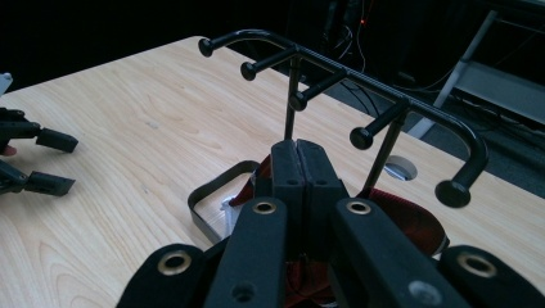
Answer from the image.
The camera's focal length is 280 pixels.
> From where this photo was taken, how far away is the spot at <93, 54>?
A. 157.9 cm
B. 95.8 cm
B.
> Which has the lower depth value, the spot at <152, 100> or the spot at <138, 148>?
A. the spot at <138, 148>
B. the spot at <152, 100>
A.
> closest to cam between the spot at <257, 268> and the spot at <459, 41>?
A. the spot at <257, 268>
B. the spot at <459, 41>
A.
> Where along the depth axis is the spot at <111, 290>, counting from the camera?
A. 36.5 cm
B. 52.8 cm
C. 17.5 cm
D. 25.3 cm
D.
> camera to the spot at <255, 293> distance pls
A. 4.7 cm
B. 7.2 cm
C. 11.1 cm
D. 3.1 cm
A.
